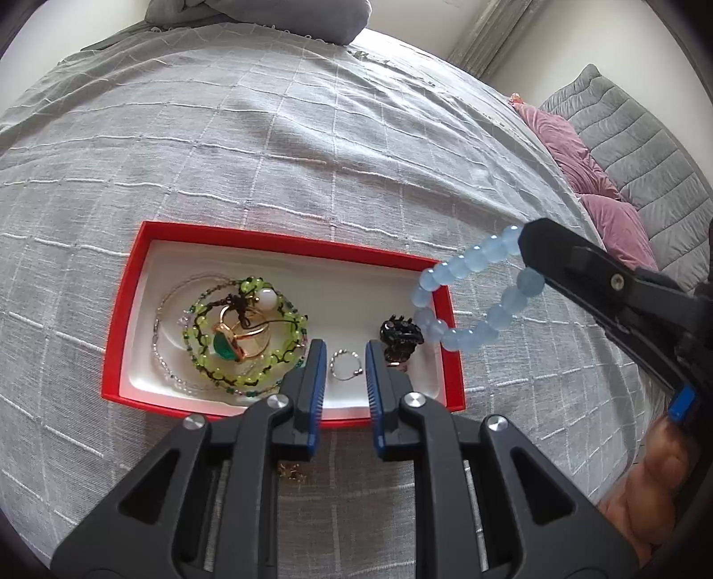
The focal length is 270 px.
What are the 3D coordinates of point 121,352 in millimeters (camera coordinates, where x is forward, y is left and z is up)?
(95, 106, -34)

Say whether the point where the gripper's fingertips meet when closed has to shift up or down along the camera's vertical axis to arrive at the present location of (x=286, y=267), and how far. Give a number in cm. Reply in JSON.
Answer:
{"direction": "up", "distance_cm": 4.2}

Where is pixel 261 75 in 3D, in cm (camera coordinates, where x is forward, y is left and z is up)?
(31.9, 12.8, 31.4)

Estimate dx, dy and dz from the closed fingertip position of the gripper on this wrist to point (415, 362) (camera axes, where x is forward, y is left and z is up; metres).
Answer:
(0.020, -0.041, -0.013)

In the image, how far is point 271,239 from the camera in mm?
140

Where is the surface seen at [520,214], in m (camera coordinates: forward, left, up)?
(0.334, -0.256, 0.097)

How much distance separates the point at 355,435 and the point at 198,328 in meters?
0.12

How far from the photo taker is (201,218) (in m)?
0.19

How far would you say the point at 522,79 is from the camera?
1389mm

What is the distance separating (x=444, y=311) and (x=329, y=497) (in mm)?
138

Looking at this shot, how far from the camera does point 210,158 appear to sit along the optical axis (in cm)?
21.6

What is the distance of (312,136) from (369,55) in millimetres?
530

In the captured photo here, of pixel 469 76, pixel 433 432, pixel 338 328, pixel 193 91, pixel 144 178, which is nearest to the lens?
pixel 433 432

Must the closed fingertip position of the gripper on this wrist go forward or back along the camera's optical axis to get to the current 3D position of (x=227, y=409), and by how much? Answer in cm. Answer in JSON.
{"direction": "back", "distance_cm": 2.5}

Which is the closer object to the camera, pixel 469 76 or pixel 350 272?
pixel 350 272

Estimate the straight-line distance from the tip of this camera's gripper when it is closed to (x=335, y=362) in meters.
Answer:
0.01

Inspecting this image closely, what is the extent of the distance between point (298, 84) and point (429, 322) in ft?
1.27

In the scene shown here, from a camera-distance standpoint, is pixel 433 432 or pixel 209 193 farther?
pixel 209 193

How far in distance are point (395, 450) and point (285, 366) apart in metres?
0.07

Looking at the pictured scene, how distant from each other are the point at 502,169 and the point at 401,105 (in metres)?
0.23

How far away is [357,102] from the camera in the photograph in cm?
35.3

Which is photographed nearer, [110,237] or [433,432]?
[433,432]

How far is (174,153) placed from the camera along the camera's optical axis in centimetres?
20.5

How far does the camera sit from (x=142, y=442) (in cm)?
10.8

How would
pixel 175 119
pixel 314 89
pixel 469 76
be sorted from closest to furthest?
pixel 175 119
pixel 314 89
pixel 469 76

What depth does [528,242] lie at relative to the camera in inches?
3.07

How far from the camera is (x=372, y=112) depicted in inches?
13.78
